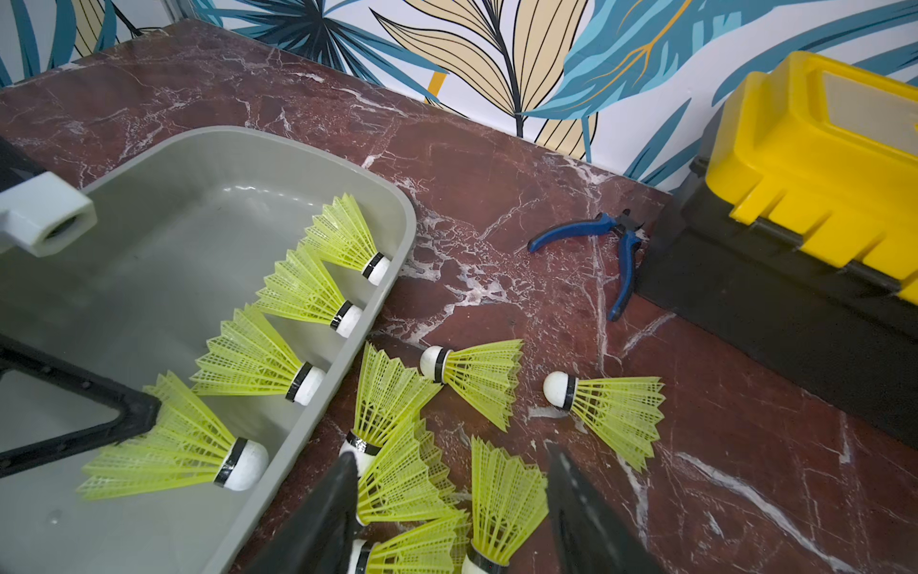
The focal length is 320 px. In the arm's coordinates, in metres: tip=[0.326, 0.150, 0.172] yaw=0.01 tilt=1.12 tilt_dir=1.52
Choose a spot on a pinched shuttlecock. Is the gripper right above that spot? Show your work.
Pinched shuttlecock: pixel (479, 369)
Going straight down, the gripper lands at: (428, 505)
Gap right in the picture ≈ 0.033 m
Gap up in the picture ≈ 0.078 m
Picture right, in the arm's axes = (cos(yaw), sin(yaw)) = (cos(0.01), sin(0.01)) = (1.000, 0.010)
Picture up, in the arm's axes = (-sin(yaw), cos(yaw)) = (-0.010, 1.000)
Move = gap right · picture right + gap up · picture up = 0.033 · (1.000, 0.010) + 0.078 · (-0.010, 1.000) = (0.032, 0.078) m
Target = tip + move = (0.326, 0.150) + (0.032, 0.078) = (0.358, 0.228) m
Distance to move = √(0.032² + 0.078²) = 0.084 m
Lined up (within 0.02 m)? 0.084 ≥ 0.02, so no
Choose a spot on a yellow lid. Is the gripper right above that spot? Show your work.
Yellow lid: pixel (814, 158)
Going straight down, the gripper lands at: (428, 505)
Gap right in the picture ≈ 0.221 m
Gap up in the picture ≈ 0.160 m
Picture right, in the arm's axes = (cos(yaw), sin(yaw)) = (cos(0.01), sin(0.01)) = (1.000, 0.010)
Picture up, in the arm's axes = (-sin(yaw), cos(yaw)) = (-0.010, 1.000)
Move = gap right · picture right + gap up · picture up = 0.221 · (1.000, 0.010) + 0.160 · (-0.010, 1.000) = (0.219, 0.162) m
Target = tip + move = (0.326, 0.150) + (0.219, 0.162) = (0.545, 0.312) m
Distance to move = √(0.219² + 0.162²) = 0.272 m
Lined up (within 0.02 m)? 0.272 ≥ 0.02, so no
